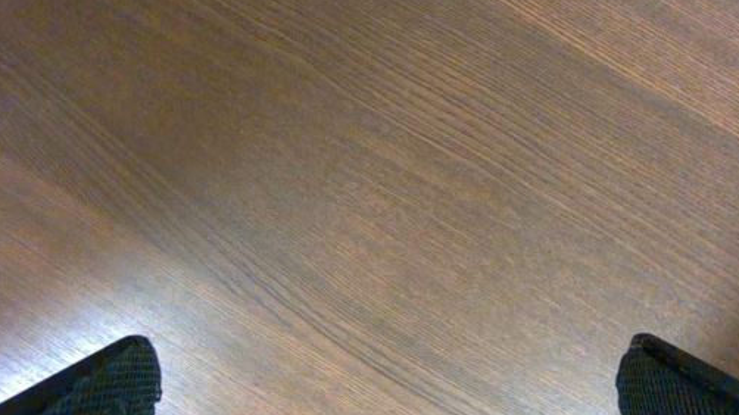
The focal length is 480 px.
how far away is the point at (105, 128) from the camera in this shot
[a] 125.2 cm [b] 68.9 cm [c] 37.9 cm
[c] 37.9 cm
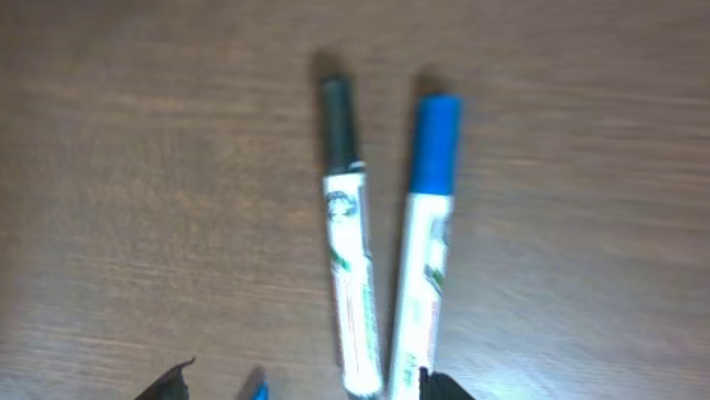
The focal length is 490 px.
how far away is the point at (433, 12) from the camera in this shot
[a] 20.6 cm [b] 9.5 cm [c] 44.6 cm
[a] 20.6 cm
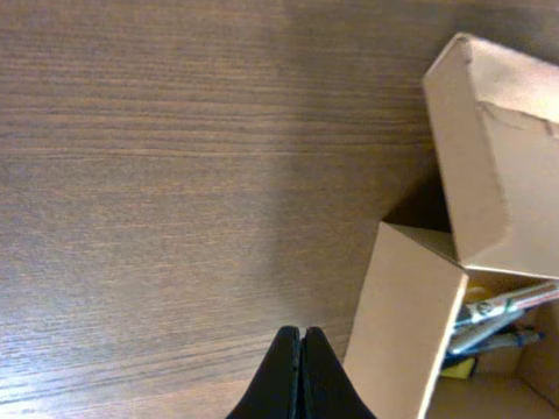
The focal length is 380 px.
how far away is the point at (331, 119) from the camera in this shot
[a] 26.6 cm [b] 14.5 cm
[a] 26.6 cm
